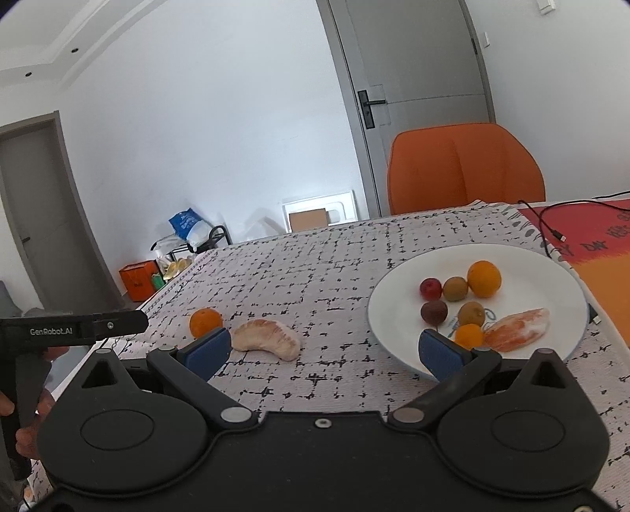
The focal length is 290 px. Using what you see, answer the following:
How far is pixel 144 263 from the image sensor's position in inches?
85.25

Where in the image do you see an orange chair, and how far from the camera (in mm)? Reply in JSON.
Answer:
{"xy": [464, 166], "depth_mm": 749}

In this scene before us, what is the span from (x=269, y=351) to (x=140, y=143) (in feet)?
7.528

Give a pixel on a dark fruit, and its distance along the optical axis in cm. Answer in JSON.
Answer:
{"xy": [433, 312], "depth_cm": 25.4}

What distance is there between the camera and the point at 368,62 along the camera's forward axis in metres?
1.398

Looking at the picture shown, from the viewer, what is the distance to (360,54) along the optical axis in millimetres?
1384

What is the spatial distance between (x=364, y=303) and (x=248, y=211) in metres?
1.760

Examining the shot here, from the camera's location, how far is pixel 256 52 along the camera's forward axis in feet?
4.798

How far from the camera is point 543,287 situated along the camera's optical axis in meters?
0.231

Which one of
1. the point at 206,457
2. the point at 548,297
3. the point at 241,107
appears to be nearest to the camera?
the point at 206,457

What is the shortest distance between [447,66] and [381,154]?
70.3cm

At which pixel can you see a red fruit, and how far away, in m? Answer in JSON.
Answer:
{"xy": [430, 288], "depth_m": 0.286}

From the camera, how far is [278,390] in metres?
0.240

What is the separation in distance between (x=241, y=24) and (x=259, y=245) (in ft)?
5.598

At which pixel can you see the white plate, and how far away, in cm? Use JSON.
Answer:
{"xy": [394, 299], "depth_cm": 28.6}

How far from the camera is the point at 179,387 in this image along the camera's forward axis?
0.064 metres

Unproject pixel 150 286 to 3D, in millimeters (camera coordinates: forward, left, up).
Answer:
(2185, 1468, -225)

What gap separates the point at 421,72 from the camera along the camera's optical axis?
1370 mm

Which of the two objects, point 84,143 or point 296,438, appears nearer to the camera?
point 296,438

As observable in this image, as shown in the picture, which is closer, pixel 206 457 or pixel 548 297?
pixel 206 457

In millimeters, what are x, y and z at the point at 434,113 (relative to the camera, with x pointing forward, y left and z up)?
(1463, -642, 846)
